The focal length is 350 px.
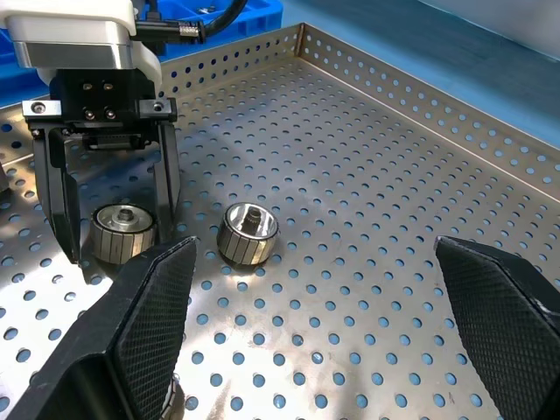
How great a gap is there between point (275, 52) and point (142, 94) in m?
0.24

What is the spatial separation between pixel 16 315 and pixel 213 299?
10.2 centimetres

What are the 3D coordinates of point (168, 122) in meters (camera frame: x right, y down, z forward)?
(-0.061, -0.051, 0.197)

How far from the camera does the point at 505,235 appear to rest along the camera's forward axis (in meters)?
0.27

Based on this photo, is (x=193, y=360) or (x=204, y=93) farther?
(x=204, y=93)

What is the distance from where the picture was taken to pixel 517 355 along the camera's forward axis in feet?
0.22

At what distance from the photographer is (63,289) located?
7.47 inches

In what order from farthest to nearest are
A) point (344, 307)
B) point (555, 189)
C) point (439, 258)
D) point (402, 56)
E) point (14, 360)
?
point (402, 56) > point (555, 189) > point (344, 307) > point (14, 360) > point (439, 258)

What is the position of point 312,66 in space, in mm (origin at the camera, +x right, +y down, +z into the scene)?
(47, -174, 415)

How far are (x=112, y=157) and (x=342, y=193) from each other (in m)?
0.18

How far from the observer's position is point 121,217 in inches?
7.70

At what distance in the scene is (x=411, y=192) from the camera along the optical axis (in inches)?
11.32

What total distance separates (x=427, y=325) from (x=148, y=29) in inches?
8.56

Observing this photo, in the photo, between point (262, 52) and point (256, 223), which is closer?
point (256, 223)

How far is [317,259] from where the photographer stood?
228mm

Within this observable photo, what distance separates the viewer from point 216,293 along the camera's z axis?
0.662 feet

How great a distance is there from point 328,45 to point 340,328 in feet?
1.06

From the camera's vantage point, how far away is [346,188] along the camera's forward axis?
0.910 ft

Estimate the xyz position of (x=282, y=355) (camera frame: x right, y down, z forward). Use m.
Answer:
(0.004, 0.078, 0.184)

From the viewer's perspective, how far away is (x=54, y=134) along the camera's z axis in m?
0.18

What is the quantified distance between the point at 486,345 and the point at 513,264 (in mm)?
19

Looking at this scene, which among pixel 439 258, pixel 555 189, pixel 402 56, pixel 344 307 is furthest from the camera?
pixel 402 56

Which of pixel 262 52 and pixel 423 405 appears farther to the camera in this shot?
pixel 262 52
